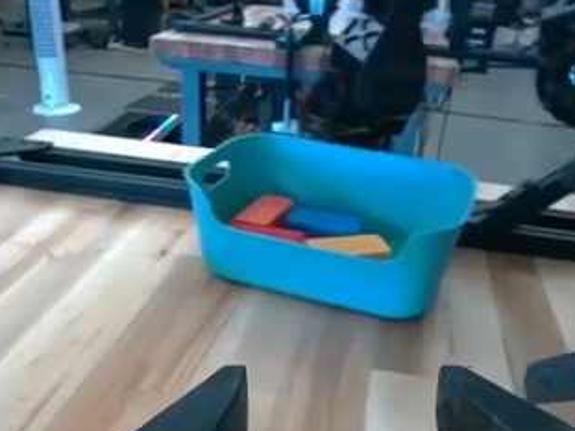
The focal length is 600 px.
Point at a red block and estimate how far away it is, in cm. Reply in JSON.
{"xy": [263, 213], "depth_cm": 49.7}
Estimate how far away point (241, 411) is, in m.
0.093
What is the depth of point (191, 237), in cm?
52.5
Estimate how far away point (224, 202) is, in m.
0.494
